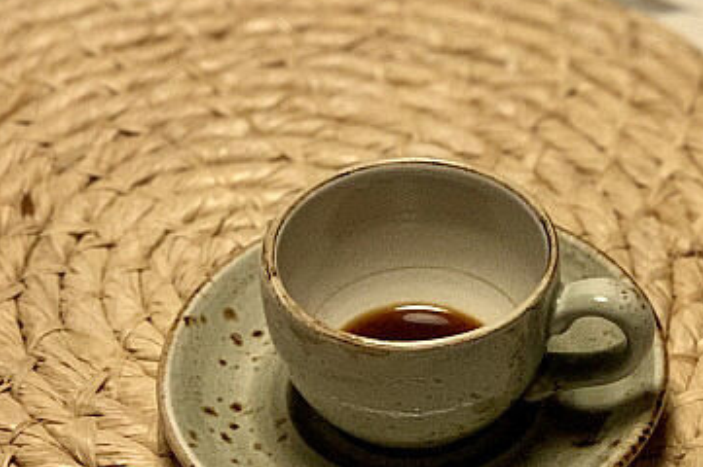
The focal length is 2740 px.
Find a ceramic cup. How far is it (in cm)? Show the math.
Location: (439, 267)
Opposite edges: (263, 275), (653, 337)
Size in the image = sqrt((653 - 263)^2 + (337 - 275)^2) = 395 px
True size ≈ 9.2 cm
Distance = focal length * true size / size in the image = 2740 * 9.2 / 395 = 63.8 cm
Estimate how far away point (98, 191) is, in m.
0.718
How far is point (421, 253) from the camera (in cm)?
65.8
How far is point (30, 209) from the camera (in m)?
0.712
